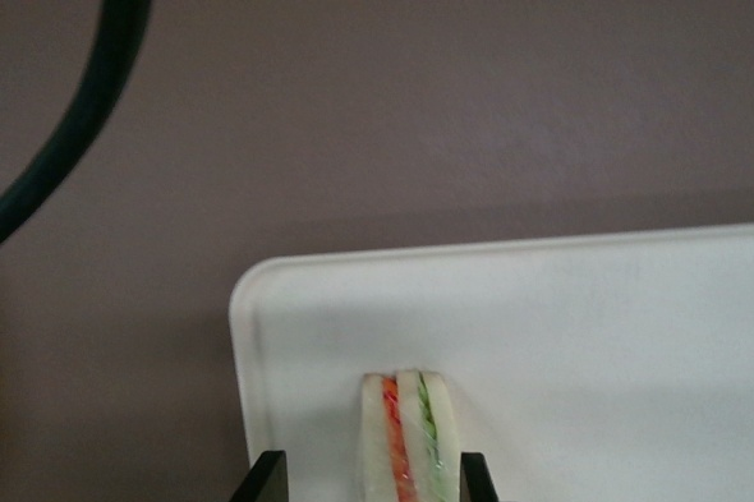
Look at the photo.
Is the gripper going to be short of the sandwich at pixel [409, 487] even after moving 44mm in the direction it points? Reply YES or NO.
YES.
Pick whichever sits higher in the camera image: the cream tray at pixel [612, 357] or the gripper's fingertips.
The cream tray at pixel [612, 357] is higher in the camera image.
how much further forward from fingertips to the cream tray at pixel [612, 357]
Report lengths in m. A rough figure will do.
To be level with the cream tray at pixel [612, 357], the gripper must still advance 0.13m.
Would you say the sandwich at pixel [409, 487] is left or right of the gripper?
In this image, the sandwich at pixel [409, 487] sits on the gripper's right.
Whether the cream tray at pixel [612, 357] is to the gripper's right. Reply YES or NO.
YES.
